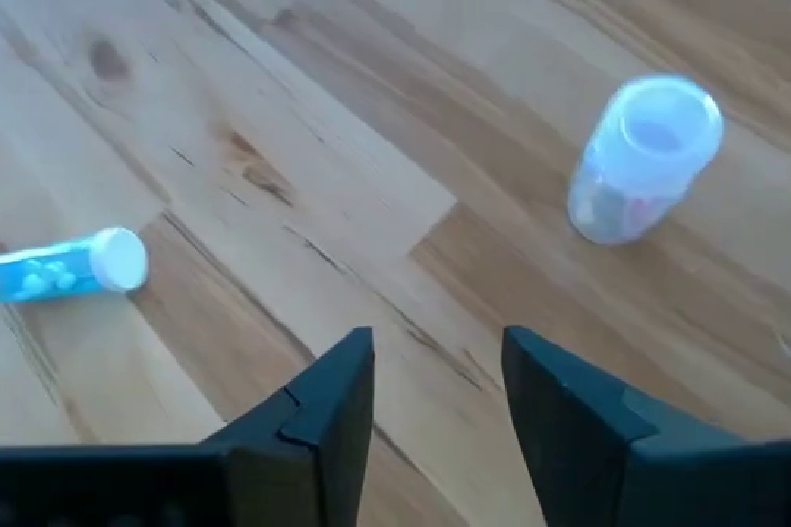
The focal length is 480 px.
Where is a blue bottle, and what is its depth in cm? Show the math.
Pixel: (65, 268)
Endpoints: (63, 242), (68, 296)
Span in pixels = sqrt((68 - 63)**2 + (296 - 242)**2) = 54 px
Physical span ~ 2.4 cm
Depth = focal length * physical span / span in pixels = 480 * 2.4 / 54 = 21.3 cm
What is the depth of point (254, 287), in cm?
20.6
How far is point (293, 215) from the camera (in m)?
0.214
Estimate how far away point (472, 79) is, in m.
0.220
